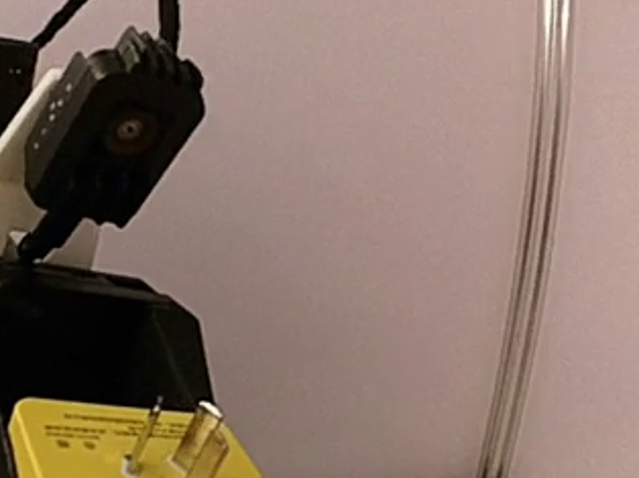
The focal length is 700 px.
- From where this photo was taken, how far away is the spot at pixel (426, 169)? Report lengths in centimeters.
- 75.3 cm
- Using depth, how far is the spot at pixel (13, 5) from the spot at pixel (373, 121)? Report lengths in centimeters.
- 37.1 cm
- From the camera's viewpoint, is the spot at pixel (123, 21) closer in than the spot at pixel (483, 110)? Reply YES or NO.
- YES
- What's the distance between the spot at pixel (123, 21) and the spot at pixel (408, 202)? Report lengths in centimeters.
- 35.0 cm
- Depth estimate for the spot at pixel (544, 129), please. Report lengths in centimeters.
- 78.5 cm
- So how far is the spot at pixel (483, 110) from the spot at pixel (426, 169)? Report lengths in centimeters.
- 9.9 cm
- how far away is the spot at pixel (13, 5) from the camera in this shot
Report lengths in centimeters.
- 55.4 cm
